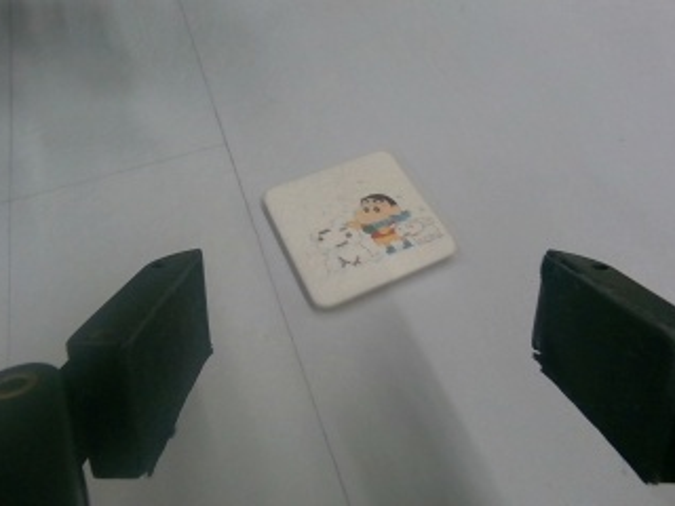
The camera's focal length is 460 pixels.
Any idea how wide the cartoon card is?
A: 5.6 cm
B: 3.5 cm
A

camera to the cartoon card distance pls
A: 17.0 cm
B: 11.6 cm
A

